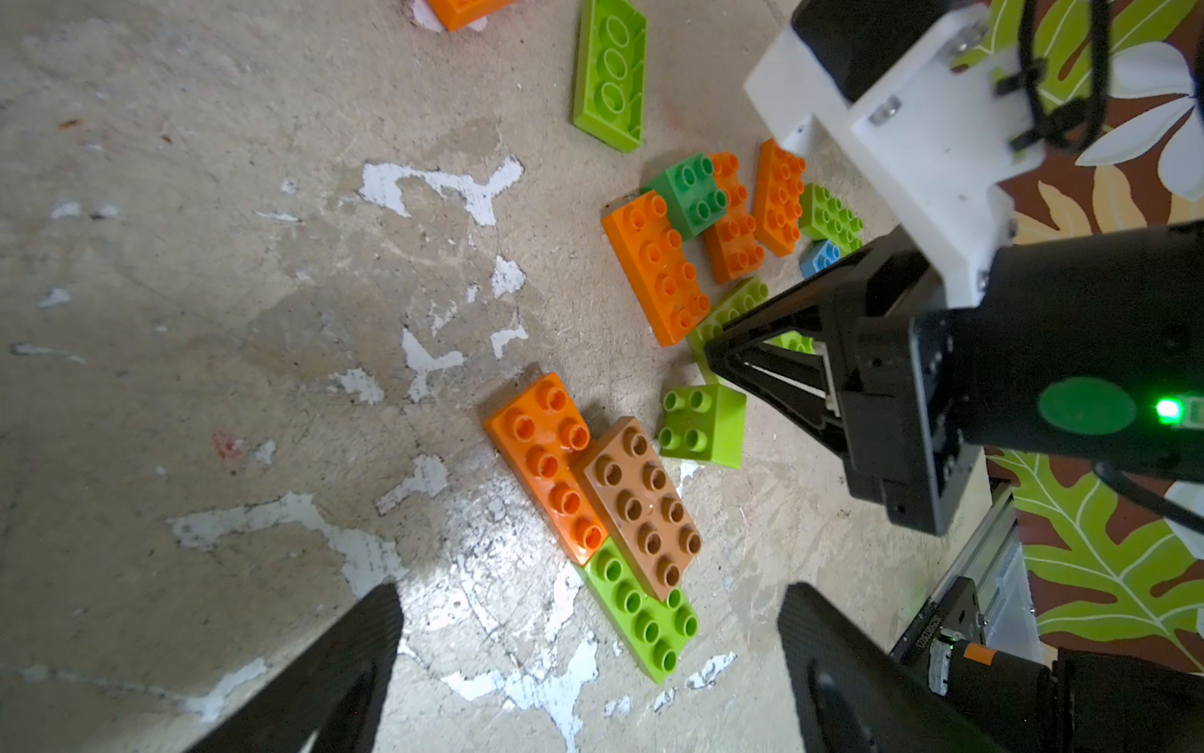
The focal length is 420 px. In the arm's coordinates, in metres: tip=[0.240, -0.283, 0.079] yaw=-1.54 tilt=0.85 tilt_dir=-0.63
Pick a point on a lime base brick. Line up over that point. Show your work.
Lime base brick: at (658, 629)
Spot straight below the gripper: (488, 547)
Error right in the picture ≈ 0.069 m
Error up in the picture ≈ -0.036 m
Picture right, in the arm's axes = (cos(yaw), sin(yaw)) = (cos(-1.54), sin(-1.54)) = (0.031, -1.000)
Picture up, in the arm's axes = (-sin(yaw), cos(yaw)) = (1.000, 0.031)
Move = error right × picture right + error up × picture up = 0.069 × (0.031, -1.000) + (-0.036) × (1.000, 0.031) = (-0.034, -0.070) m
Goal = tip + move = (0.240, -0.283) + (-0.034, -0.070) = (0.206, -0.353) m
Length of the move = √((-0.034)² + (-0.070)²) = 0.078 m
Lined up to begin with (within 0.02 m)? 0.078 ≥ 0.02, so no
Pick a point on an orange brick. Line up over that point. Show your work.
Orange brick: at (646, 241)
Spot straight below the gripper: (488, 547)
Error right in the picture ≈ 0.066 m
Error up in the picture ≈ 0.120 m
Picture right, in the arm's axes = (cos(yaw), sin(yaw)) = (cos(-1.54), sin(-1.54)) = (0.031, -1.000)
Picture up, in the arm's axes = (-sin(yaw), cos(yaw)) = (1.000, 0.031)
Move = error right × picture right + error up × picture up = 0.066 × (0.031, -1.000) + 0.120 × (1.000, 0.031) = (0.122, -0.062) m
Goal = tip + move = (0.240, -0.283) + (0.122, -0.062) = (0.362, -0.345) m
Length of the move = √(0.122² + (-0.062)²) = 0.137 m
Lined up to begin with (within 0.02 m)? 0.137 ≥ 0.02, so no
